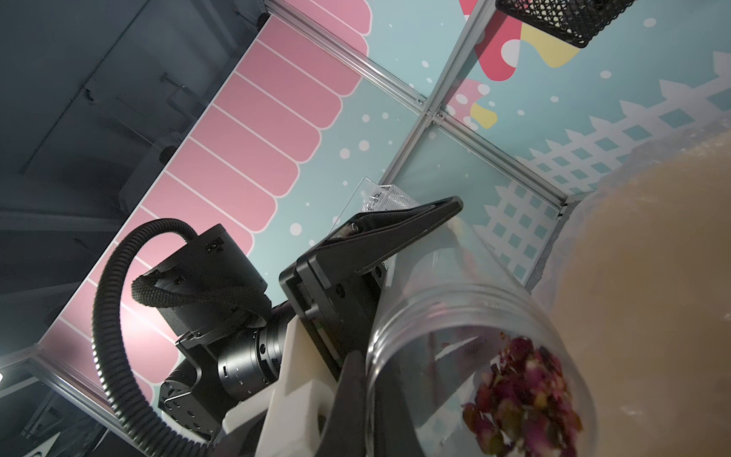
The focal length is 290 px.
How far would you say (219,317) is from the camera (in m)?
0.212

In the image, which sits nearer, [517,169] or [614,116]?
[614,116]

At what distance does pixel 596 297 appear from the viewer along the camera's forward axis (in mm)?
184

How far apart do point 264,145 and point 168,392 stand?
0.640 metres

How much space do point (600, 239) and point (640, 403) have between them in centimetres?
8.8

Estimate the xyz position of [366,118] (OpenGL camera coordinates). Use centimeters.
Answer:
(0.4, 28.7, -77.7)

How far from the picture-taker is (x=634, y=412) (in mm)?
148

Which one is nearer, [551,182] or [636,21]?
[636,21]

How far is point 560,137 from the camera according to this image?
0.590 metres

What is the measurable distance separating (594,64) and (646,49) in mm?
63

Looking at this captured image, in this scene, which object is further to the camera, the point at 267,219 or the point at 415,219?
the point at 267,219

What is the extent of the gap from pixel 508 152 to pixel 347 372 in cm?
80.2

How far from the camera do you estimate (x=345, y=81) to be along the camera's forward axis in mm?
779

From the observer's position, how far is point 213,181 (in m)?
0.769

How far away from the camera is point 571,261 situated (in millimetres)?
197

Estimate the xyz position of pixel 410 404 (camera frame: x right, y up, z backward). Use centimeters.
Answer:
(1.5, -5.6, -10.1)

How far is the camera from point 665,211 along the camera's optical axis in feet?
0.564
